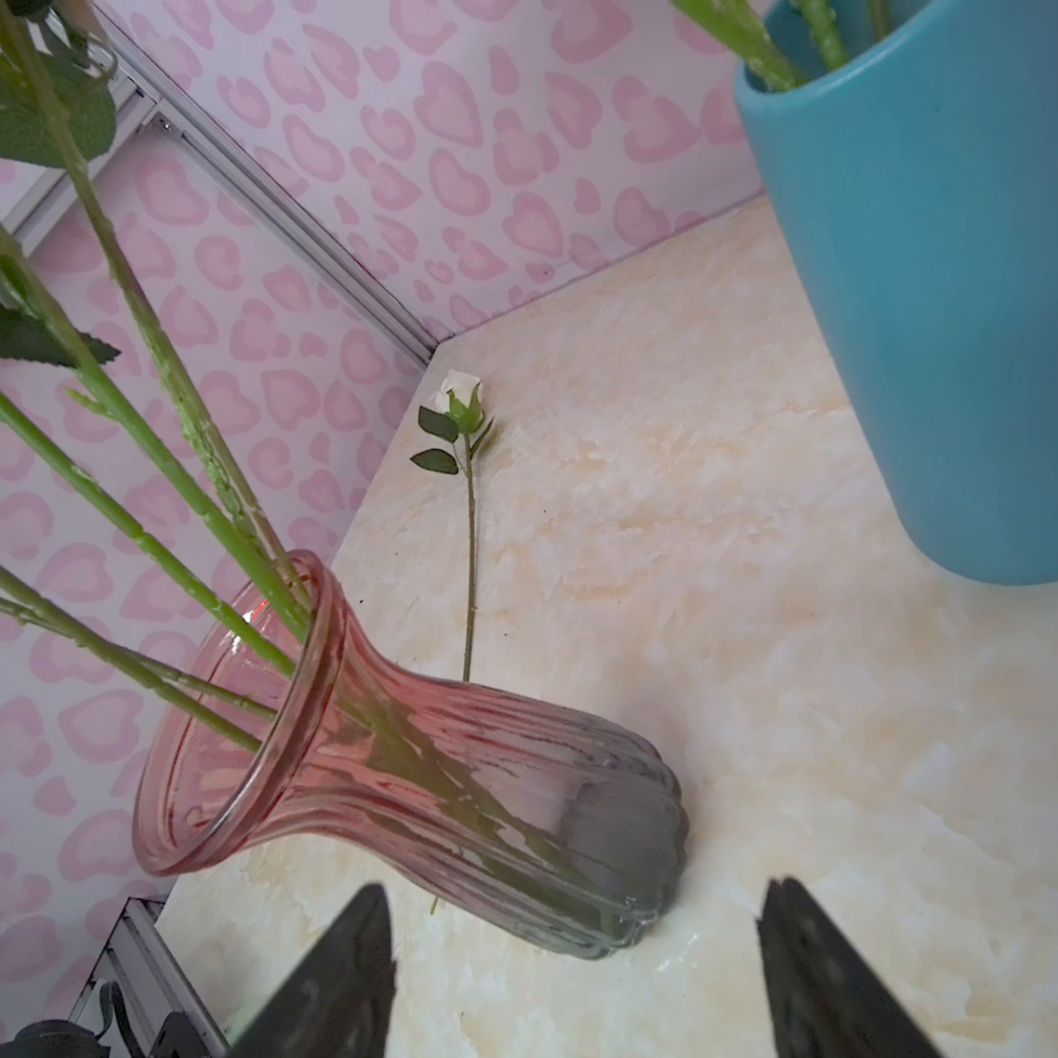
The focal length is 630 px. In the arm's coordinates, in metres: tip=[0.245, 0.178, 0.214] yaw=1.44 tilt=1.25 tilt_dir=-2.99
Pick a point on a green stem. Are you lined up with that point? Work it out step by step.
Green stem: pixel (234, 617)
Going straight down, the gripper lands at: (939, 1018)
Offset right in the image ≈ -0.135 m
Offset up in the image ≈ 0.101 m
Image right, in the arm's axes = (cos(yaw), sin(yaw)) = (cos(1.44), sin(1.44)) = (0.130, 0.991)
Image up, in the arm's axes = (-sin(yaw), cos(yaw)) = (-0.991, 0.130)
Move = offset right × image right + offset up × image up = -0.135 × (0.130, 0.991) + 0.101 × (-0.991, 0.130) = (-0.118, -0.121) m
New position = tip + move = (0.245, 0.178) + (-0.118, -0.121) = (0.127, 0.057) m
Length of the move = √((-0.118)² + (-0.121)²) = 0.169 m
Lined up (within 0.02 m)? 0.169 ≥ 0.02, so no
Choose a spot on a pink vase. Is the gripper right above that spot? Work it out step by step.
Pink vase: pixel (513, 800)
Going straight down, the gripper lands at: (939, 1018)
Offset right in the image ≈ -0.108 m
Offset up in the image ≈ 0.068 m
Image right, in the arm's axes = (cos(yaw), sin(yaw)) = (cos(1.44), sin(1.44)) = (0.130, 0.991)
Image up, in the arm's axes = (-sin(yaw), cos(yaw)) = (-0.991, 0.130)
Move = offset right × image right + offset up × image up = -0.108 × (0.130, 0.991) + 0.068 × (-0.991, 0.130) = (-0.081, -0.098) m
New position = tip + move = (0.245, 0.178) + (-0.081, -0.098) = (0.164, 0.080) m
Length of the move = √((-0.081)² + (-0.098)²) = 0.127 m
Lined up (within 0.02 m)? 0.127 ≥ 0.02, so no
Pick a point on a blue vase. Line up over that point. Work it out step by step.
Blue vase: pixel (946, 176)
Going straight down, the gripper lands at: (939, 1018)
Offset right in the image ≈ 0.098 m
Offset up in the image ≈ 0.136 m
Image right, in the arm's axes = (cos(yaw), sin(yaw)) = (cos(1.44), sin(1.44)) = (0.130, 0.991)
Image up, in the arm's axes = (-sin(yaw), cos(yaw)) = (-0.991, 0.130)
Move = offset right × image right + offset up × image up = 0.098 × (0.130, 0.991) + 0.136 × (-0.991, 0.130) = (-0.122, 0.115) m
New position = tip + move = (0.245, 0.178) + (-0.122, 0.115) = (0.123, 0.293) m
Length of the move = √((-0.122)² + 0.115²) = 0.168 m
Lined up already (within 0.02 m)? 0.168 ≥ 0.02, so no
